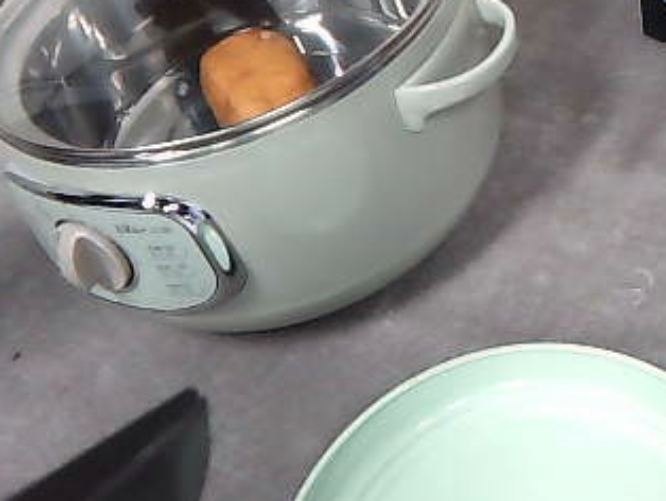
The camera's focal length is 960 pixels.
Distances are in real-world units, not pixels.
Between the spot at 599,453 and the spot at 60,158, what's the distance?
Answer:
~25.8 centimetres
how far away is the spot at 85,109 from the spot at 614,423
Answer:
roughly 30.9 centimetres
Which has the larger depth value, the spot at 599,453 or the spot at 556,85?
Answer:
The spot at 556,85.
